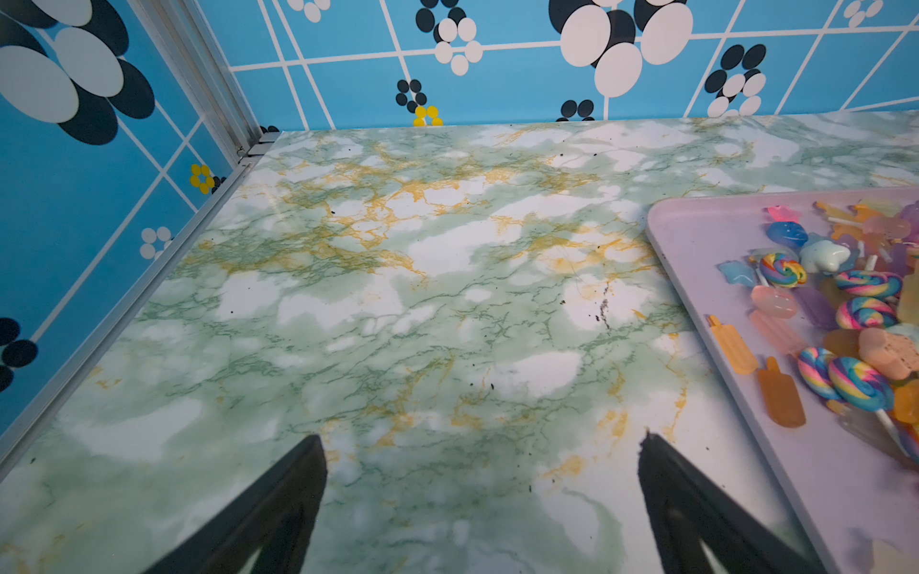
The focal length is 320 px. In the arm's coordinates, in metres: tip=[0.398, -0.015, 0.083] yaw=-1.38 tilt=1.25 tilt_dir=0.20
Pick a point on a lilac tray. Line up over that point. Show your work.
Lilac tray: pixel (850, 491)
Going straight down, the gripper lands at: (479, 507)
Gap right in the image ≈ 0.169 m
Gap up in the image ≈ 0.004 m
Image right, in the arm's axes = (cos(yaw), sin(yaw)) = (cos(-1.38), sin(-1.38)) = (0.190, -0.982)
Image up, in the arm's axes = (-sin(yaw), cos(yaw)) = (0.982, 0.190)
Move = gap right × image right + gap up × image up = 0.169 × (0.190, -0.982) + 0.004 × (0.982, 0.190) = (0.036, -0.165) m
Target = tip + move = (0.398, -0.015) + (0.036, -0.165) = (0.434, -0.180) m
Distance to move = √(0.036² + (-0.165)²) = 0.169 m
Lined up before the move (within 0.02 m)? 0.169 ≥ 0.02, so no
